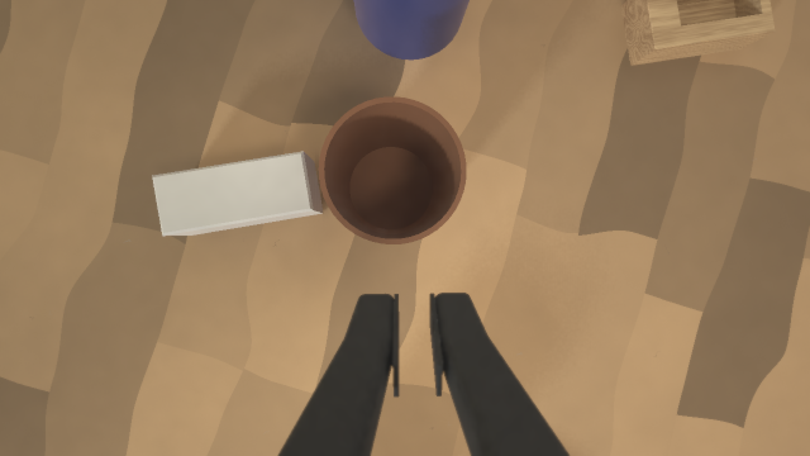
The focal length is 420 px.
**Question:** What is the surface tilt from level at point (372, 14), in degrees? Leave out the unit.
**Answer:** 90

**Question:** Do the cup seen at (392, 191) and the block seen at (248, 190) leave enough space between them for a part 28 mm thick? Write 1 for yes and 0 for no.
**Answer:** 0

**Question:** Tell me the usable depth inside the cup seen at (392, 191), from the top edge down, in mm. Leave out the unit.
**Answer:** 77

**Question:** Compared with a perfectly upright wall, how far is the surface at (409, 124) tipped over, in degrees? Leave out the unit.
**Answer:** 3

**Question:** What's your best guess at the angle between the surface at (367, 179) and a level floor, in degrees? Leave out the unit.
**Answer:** 0

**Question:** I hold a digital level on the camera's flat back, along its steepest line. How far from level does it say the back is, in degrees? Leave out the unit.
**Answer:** 3

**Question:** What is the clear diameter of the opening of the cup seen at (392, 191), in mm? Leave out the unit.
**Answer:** 61

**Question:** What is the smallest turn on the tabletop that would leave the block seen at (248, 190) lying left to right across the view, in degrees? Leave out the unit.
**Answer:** 10

